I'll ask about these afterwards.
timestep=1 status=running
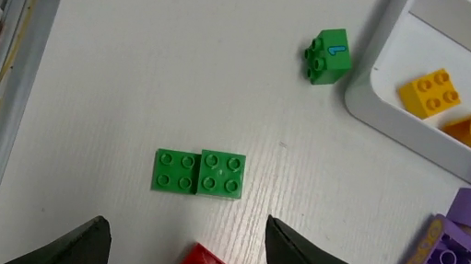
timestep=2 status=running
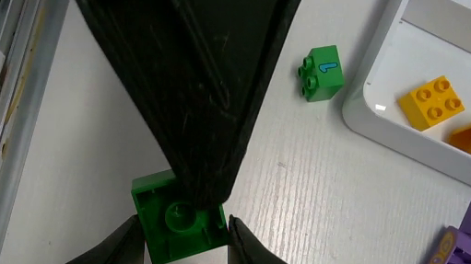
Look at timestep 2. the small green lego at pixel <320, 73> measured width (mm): 32
